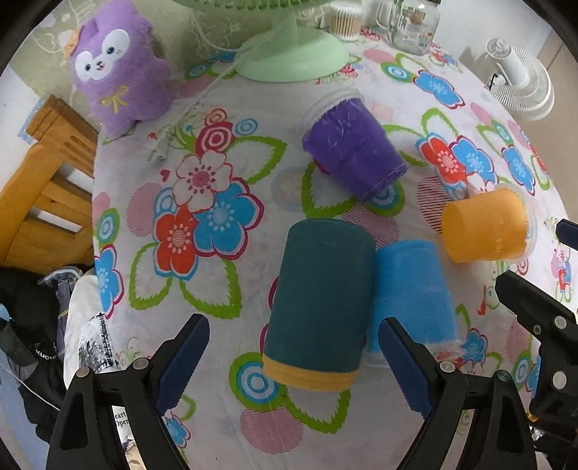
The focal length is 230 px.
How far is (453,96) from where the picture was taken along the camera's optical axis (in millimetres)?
243

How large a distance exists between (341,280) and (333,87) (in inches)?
9.98

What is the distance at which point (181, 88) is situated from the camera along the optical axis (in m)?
0.29

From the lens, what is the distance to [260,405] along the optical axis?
0.532ft

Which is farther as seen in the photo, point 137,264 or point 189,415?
point 137,264

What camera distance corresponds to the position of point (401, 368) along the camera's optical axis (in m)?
0.08

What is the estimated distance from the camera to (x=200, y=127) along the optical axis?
0.25 m

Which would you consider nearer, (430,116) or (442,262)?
(442,262)

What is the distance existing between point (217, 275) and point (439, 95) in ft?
1.26

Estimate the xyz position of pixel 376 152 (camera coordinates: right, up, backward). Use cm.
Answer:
(6.5, 6.3, -15.6)

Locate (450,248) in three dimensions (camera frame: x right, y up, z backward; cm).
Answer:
(14.7, -0.9, -17.1)

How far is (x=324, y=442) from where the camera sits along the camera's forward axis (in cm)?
14.5

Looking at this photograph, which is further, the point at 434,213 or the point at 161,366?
the point at 434,213

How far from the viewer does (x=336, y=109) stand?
0.15 meters

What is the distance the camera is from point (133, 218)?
0.23m

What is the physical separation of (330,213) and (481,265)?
17.3 centimetres
